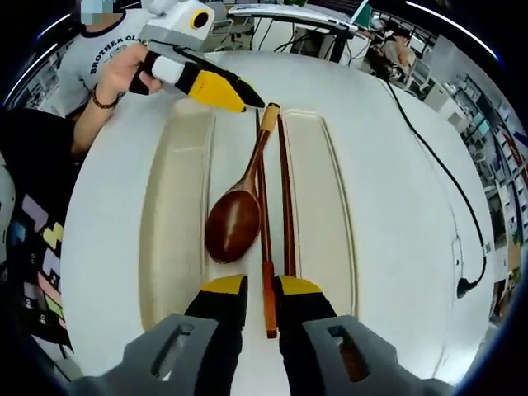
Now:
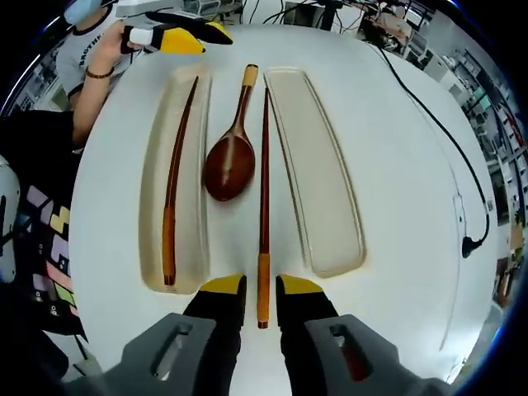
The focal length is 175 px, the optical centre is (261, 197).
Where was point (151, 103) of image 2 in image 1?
[152, 133]
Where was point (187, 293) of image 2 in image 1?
hidden
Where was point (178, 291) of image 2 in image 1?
hidden
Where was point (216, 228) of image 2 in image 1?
hidden
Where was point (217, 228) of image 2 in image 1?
hidden
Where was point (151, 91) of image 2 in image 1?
[153, 119]
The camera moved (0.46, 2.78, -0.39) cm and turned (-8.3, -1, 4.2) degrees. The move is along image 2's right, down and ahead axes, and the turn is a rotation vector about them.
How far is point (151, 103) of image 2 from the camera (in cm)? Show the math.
Same point in image 1: (152, 133)
Lens distortion: too large to triangulate
Depth ≈ 16.8 cm
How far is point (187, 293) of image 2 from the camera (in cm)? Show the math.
Same point in image 1: hidden, so can't triangulate
Depth ≈ 11.4 cm
